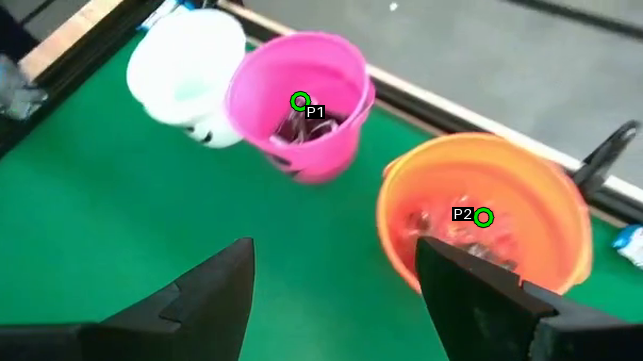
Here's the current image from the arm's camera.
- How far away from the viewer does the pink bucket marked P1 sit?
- approximately 17.3 inches
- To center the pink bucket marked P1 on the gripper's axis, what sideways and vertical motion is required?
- 0.8 inches left, 0.4 inches up
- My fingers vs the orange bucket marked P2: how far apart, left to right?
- 6.1 inches right
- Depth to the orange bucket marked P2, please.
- approximately 12.9 inches
